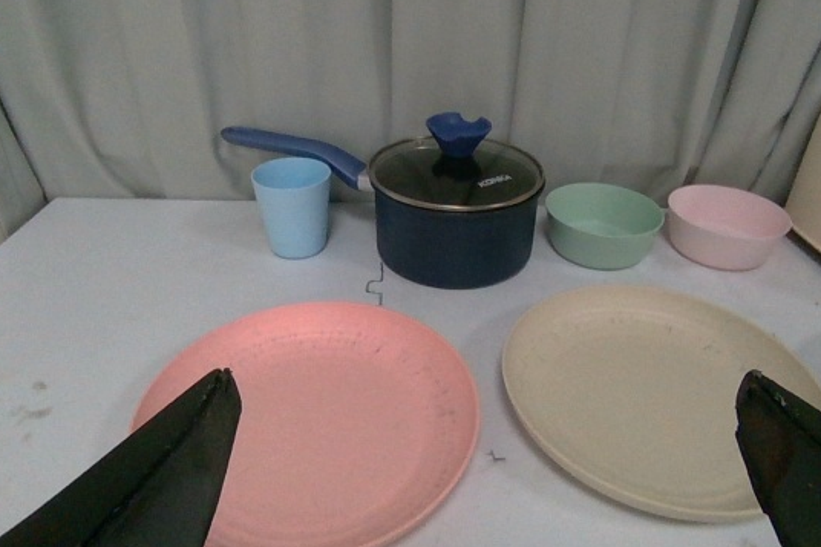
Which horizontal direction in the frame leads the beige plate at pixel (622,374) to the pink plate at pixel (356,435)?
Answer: left
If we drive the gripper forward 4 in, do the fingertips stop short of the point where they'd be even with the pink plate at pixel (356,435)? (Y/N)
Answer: Y
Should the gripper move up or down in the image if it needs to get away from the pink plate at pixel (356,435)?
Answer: up
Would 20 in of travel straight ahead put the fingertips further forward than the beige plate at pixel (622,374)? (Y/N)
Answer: Y
